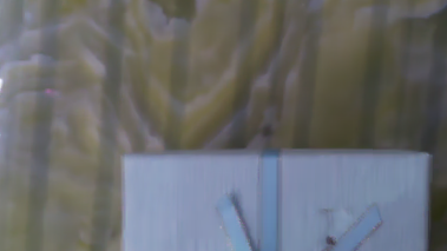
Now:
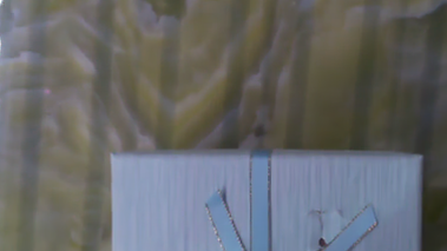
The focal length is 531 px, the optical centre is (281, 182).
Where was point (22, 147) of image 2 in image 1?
[32, 149]
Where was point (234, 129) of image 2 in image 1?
[242, 129]
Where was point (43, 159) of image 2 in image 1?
[52, 160]
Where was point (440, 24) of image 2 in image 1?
[446, 24]
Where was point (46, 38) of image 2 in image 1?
[58, 41]
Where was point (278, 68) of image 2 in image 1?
[286, 69]
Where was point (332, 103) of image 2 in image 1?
[339, 103]
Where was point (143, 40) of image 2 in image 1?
[151, 41]
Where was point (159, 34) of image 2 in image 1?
[167, 35]
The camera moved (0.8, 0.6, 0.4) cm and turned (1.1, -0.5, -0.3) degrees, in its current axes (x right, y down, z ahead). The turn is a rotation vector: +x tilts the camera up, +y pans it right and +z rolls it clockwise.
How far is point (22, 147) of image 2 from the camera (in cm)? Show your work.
Same point in image 1: (32, 149)
Lens distortion: small
Without the rotation = (32, 149) rotated by (-1.1, 0.5, 0.3) degrees = (38, 158)
Shift in x = 38 - 22 = 16 px
Pixels from centre = 38 - 281 = -243 px
Depth = (focal length × move right - pixels from centre × move ahead) / shift = (531 × 0.8 - (-243) × 0.4) / 16 = (424.8 - (-97.2)) / 16 = 522 / 16 = 32.6 cm
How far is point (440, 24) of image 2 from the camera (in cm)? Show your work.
Same point in image 1: (446, 24)
Lens distortion: small
Without the rotation = (446, 24) rotated by (-1.1, 0.5, 0.3) degrees = (451, 35)
Shift in x = 451 - 440 = 11 px
Pixels from centre = 451 - 281 = 170 px
Depth = (focal length × move right - pixels from centre × move ahead) / shift = (531 × 0.8 - 170 × 0.4) / 11 = (424.8 - 68) / 11 = 356.8 / 11 = 32.4 cm
